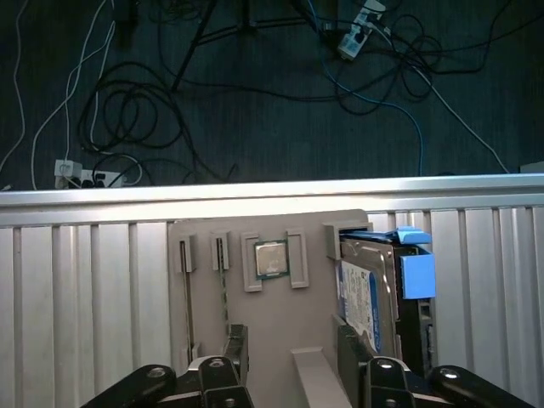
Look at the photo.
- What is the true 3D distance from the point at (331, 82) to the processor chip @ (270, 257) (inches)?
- 40.4 inches
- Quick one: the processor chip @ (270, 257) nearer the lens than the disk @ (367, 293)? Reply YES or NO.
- NO
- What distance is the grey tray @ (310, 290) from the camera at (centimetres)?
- 34.8 centimetres
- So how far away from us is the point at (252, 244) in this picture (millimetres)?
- 338 millimetres
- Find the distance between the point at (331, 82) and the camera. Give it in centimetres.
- 120.4 centimetres
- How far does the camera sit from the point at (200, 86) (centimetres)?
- 118.2 centimetres
